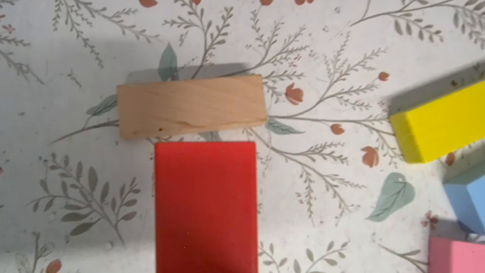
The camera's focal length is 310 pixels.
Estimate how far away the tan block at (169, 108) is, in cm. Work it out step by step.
Real size: about 7.4 cm
Endpoints: (118, 113), (264, 101)
Apparent size = sqrt((264 - 118)^2 + (113 - 101)^2) = 146 px
Distance = focal length * real size / apparent size = 310 * 7.4 / 146 = 15.7 cm
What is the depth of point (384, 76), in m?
0.19
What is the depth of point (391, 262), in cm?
17.3
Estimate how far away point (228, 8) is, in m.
0.18
